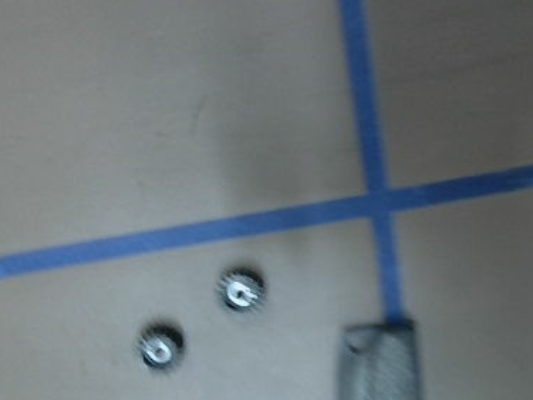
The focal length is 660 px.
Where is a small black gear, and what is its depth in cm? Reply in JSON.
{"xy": [242, 289], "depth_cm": 29.9}
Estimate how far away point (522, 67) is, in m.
0.277
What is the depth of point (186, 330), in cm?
30.8
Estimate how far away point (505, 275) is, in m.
0.305
